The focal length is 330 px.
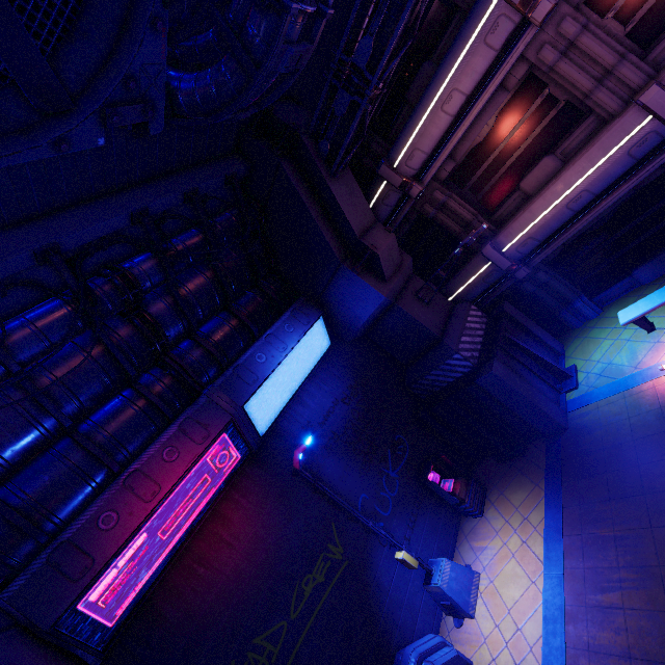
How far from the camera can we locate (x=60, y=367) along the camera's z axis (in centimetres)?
677

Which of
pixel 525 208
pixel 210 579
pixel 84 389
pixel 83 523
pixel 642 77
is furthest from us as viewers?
pixel 525 208

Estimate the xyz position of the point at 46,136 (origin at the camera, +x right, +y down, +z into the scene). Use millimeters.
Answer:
(-3652, -2499, 4242)

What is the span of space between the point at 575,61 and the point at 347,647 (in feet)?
51.8

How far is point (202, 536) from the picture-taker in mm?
7875

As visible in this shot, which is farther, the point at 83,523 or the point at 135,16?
the point at 83,523

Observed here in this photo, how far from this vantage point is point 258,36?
463 cm

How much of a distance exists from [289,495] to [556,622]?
6364mm

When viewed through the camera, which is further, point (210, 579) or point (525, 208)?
point (525, 208)

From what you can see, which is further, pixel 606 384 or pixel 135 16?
pixel 606 384

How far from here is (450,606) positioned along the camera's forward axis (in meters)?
8.57

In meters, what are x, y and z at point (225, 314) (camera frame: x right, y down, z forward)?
(-3.33, -0.57, 10.39)

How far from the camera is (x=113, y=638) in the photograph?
6.36 meters

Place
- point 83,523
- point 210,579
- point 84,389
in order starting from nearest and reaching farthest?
point 83,523 < point 84,389 < point 210,579

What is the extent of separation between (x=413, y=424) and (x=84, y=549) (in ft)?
32.1

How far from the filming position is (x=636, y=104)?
8.17 meters

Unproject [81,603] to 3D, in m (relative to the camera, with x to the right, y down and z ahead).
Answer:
(-4.46, 4.81, 5.91)

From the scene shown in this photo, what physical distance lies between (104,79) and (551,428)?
41.7 feet

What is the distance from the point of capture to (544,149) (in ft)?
33.7

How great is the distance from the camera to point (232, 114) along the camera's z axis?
5.60 meters

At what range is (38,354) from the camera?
243 inches

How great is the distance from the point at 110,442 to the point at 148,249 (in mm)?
4368

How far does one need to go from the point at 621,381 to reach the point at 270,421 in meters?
9.93
